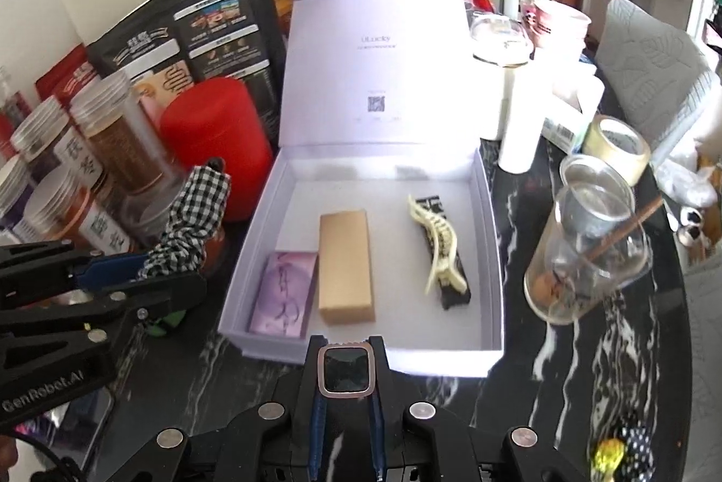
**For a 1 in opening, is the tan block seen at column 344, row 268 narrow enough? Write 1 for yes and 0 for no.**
0

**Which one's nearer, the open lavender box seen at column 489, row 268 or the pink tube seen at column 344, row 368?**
pink tube

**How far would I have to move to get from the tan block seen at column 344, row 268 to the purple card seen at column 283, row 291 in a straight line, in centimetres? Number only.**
6.6

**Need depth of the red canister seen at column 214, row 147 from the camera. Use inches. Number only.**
11.6

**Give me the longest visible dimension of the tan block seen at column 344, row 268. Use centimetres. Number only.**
10.6

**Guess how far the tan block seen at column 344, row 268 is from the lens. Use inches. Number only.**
11.3

